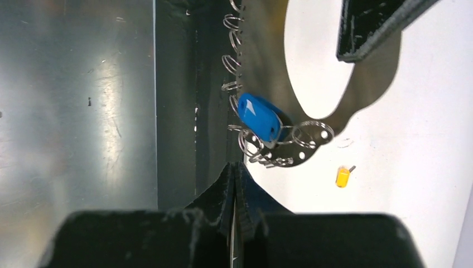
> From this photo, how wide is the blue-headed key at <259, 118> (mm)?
20 millimetres
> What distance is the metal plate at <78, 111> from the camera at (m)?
0.375 metres
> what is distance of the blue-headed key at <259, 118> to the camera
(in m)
0.168 metres
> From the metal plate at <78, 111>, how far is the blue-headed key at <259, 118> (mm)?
337 millimetres
